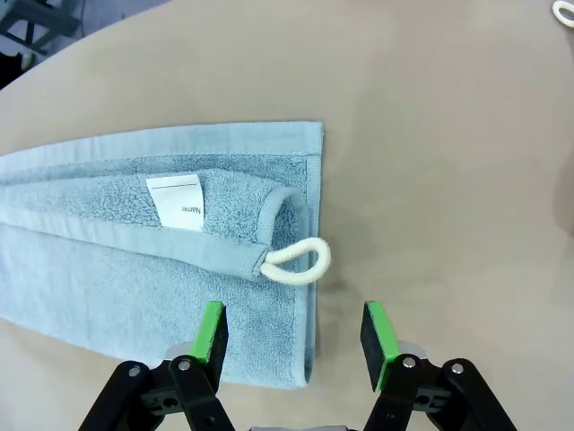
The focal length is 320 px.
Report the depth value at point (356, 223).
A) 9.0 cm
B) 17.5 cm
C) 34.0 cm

B) 17.5 cm

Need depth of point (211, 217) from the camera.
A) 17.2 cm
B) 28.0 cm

A) 17.2 cm

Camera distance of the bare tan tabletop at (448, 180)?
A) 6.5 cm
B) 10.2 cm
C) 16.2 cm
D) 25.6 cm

C) 16.2 cm

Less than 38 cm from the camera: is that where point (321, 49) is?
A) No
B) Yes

B) Yes

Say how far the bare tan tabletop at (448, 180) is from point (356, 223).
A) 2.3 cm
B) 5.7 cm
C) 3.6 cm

B) 5.7 cm

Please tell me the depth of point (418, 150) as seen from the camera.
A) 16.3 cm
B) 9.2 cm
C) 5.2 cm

A) 16.3 cm

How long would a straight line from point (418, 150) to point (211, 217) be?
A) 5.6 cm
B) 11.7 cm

B) 11.7 cm

